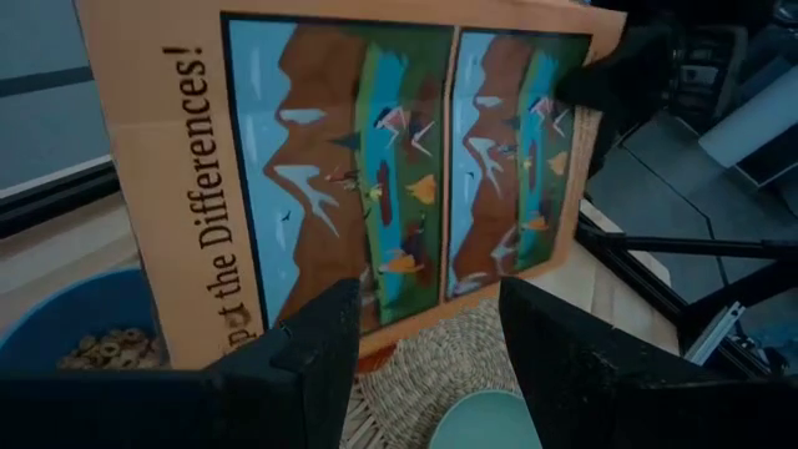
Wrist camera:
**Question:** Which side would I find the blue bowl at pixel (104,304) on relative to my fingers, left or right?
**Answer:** left

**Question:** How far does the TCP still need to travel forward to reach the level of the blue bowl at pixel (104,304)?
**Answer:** 0.131m

